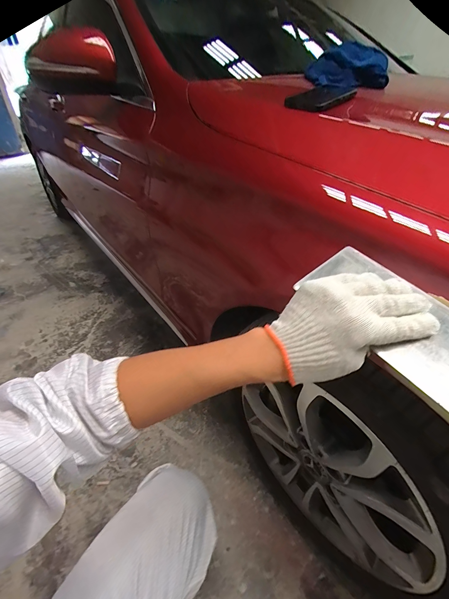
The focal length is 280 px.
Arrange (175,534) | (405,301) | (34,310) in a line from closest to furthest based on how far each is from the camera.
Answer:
(405,301), (175,534), (34,310)

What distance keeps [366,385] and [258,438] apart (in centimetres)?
45.4

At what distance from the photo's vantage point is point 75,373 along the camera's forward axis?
28.2cm

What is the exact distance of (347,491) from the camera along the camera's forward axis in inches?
20.59

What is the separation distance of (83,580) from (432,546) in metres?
0.53

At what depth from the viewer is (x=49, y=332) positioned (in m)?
1.31

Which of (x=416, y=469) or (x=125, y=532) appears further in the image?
(x=125, y=532)

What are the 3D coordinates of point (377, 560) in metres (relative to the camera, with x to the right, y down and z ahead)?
(0.304, 0.519, 0.550)

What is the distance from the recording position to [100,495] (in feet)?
2.65

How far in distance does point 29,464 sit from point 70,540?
2.507ft

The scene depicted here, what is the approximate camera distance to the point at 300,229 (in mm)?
1832

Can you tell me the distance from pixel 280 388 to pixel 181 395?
1.132 feet

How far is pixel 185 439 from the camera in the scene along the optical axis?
3.066 ft

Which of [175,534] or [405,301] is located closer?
[405,301]

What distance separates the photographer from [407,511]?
0.43m

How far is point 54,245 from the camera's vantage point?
2022 mm

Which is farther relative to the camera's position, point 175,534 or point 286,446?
point 286,446

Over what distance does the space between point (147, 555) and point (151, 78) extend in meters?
1.04

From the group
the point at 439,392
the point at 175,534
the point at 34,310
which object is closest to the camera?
the point at 439,392

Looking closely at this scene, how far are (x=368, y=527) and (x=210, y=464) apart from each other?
487 mm

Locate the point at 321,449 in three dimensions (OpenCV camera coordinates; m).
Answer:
(0.191, 0.296, 0.546)

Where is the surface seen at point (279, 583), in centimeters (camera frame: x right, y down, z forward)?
(13.1, 68.2, 66.4)

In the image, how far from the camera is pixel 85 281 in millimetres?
1674
